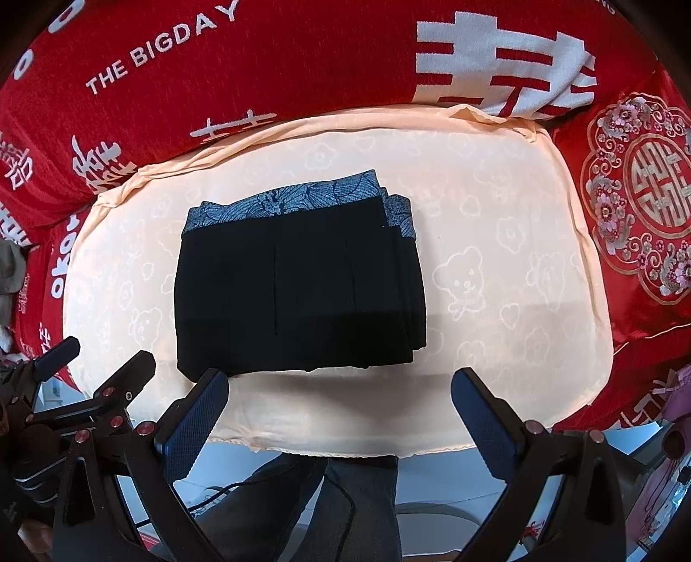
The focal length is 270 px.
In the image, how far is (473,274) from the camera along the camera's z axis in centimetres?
29.7

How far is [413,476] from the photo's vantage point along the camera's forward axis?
0.690m

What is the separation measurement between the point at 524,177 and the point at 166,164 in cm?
62.8

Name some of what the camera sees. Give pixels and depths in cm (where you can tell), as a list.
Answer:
- red embroidered pillow (639, 203)
- peach cloth (496, 303): 28.8 cm

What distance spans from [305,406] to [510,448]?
11.18 inches

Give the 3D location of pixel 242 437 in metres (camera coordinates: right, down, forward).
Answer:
(-0.146, 0.213, 0.333)

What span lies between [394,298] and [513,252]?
19.2 centimetres

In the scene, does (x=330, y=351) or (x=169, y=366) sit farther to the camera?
(x=169, y=366)

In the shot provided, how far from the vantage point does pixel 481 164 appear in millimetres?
321

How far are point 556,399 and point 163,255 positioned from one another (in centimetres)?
64.9

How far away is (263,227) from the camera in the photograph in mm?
271

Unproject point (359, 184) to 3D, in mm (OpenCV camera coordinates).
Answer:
(18, -109, 253)

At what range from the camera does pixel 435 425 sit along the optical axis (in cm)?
28.6

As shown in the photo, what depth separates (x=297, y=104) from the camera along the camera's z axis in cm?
32.1

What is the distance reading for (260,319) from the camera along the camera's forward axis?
0.851 feet

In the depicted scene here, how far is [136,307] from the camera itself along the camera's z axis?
374 millimetres
